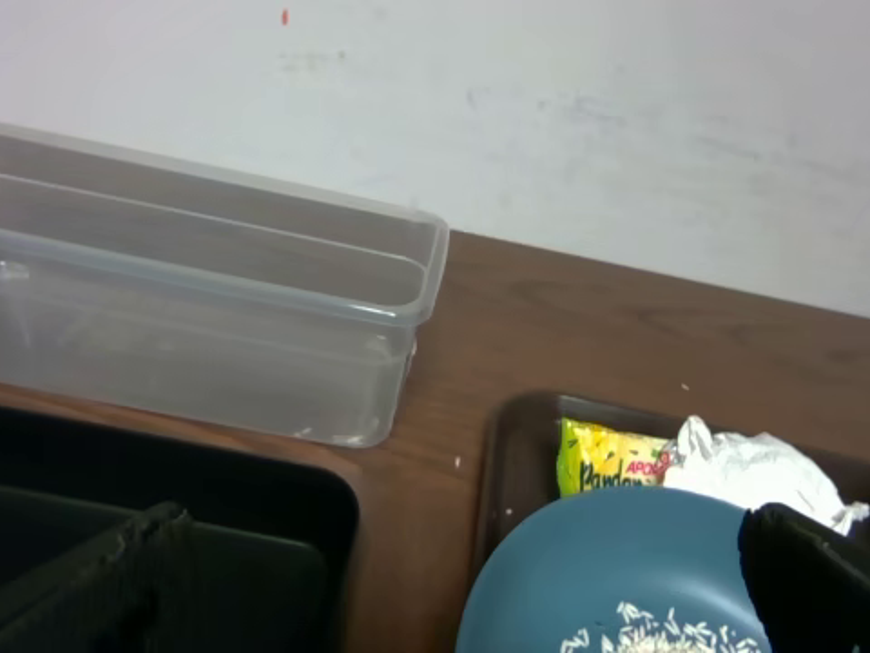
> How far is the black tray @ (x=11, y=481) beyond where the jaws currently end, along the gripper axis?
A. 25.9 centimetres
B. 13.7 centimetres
B.
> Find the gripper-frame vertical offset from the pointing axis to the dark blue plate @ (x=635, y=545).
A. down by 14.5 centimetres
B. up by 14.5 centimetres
A.
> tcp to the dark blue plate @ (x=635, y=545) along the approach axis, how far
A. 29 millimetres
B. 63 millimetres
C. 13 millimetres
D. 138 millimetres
D.
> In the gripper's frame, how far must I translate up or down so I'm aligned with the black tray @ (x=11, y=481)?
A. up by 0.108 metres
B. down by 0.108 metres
B.
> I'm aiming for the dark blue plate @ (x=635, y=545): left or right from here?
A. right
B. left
A.
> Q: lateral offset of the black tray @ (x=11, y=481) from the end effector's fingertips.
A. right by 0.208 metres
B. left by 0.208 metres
B.
